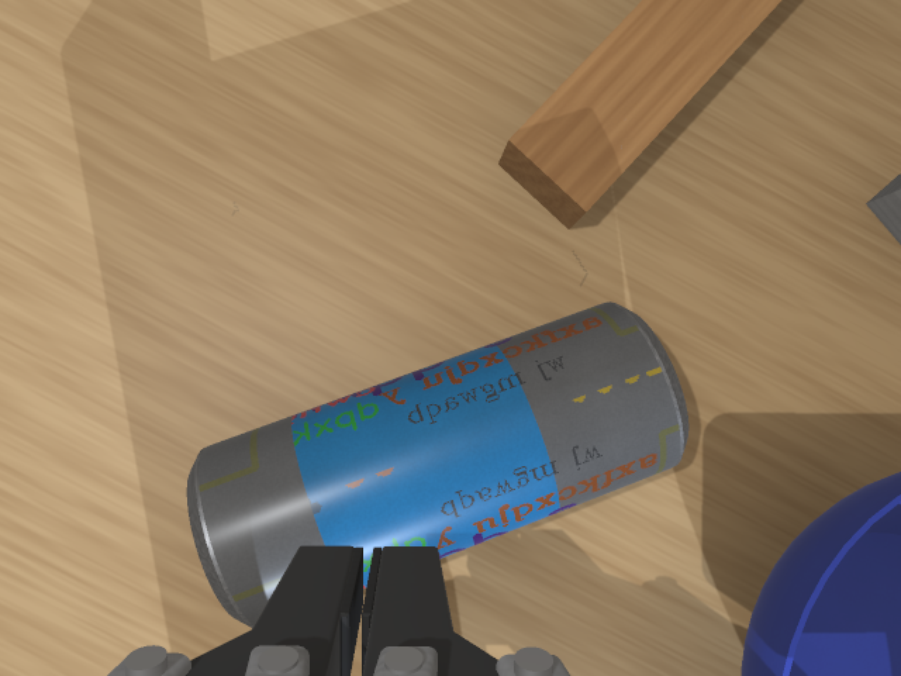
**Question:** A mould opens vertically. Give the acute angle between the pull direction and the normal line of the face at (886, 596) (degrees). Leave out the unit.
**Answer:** 0

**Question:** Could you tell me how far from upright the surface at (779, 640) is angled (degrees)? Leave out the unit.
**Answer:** 4

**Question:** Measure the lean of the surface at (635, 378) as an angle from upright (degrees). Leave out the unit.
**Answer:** 81

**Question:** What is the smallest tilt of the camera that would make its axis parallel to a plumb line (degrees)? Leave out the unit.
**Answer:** 7

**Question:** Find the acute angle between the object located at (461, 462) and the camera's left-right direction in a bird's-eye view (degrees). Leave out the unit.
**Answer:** 20

